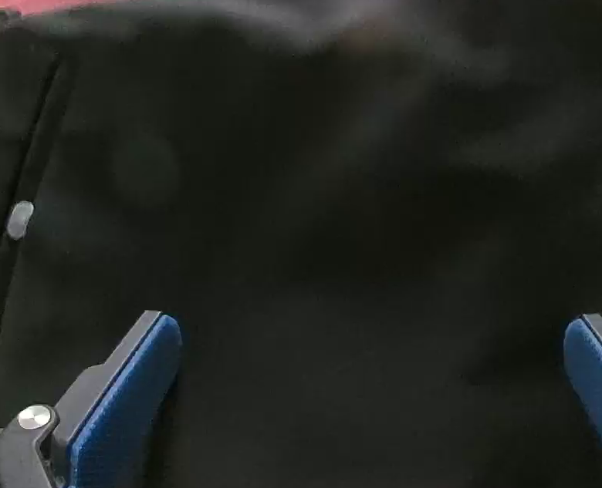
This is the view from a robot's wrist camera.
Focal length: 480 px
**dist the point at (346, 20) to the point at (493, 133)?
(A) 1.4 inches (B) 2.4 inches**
(B) 2.4 inches

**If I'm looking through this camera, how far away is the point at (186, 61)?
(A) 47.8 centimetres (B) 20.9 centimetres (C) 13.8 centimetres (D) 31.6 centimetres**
(C) 13.8 centimetres

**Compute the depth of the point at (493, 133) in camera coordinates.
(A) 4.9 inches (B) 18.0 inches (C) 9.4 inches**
(A) 4.9 inches

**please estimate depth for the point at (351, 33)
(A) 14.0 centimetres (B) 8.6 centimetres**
(A) 14.0 centimetres

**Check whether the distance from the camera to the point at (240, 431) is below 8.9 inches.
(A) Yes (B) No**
(A) Yes

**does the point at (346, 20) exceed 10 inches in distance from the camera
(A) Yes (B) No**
(B) No

